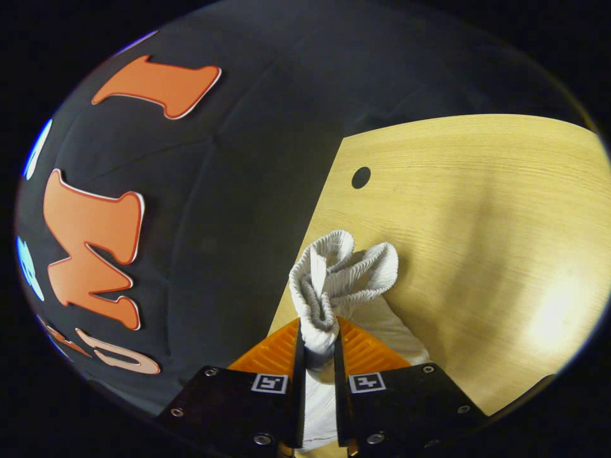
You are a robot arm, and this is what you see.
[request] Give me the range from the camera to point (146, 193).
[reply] Approximately 283 mm
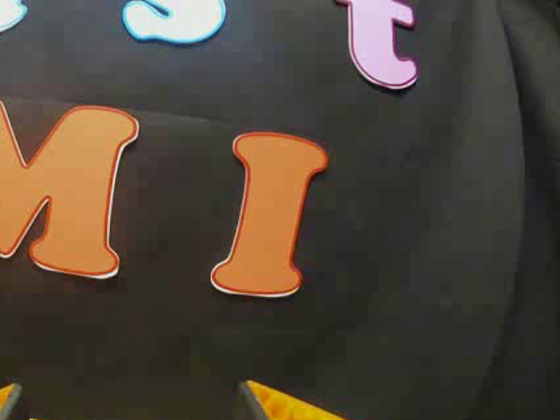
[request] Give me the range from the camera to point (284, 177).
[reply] Approximately 717 mm
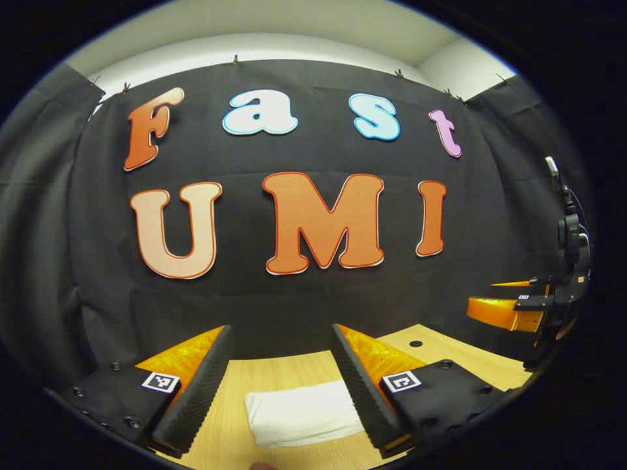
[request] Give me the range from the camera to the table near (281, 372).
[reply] Approximately 353 mm
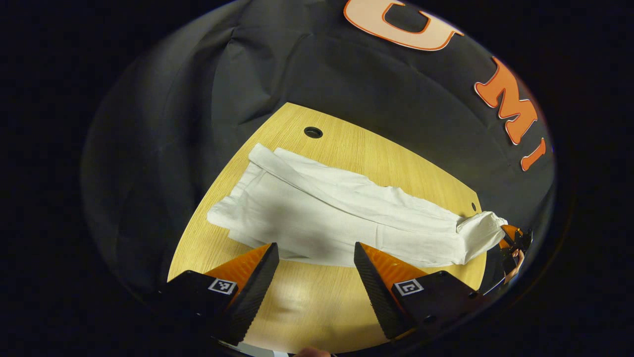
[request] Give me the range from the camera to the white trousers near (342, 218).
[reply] Approximately 106 mm
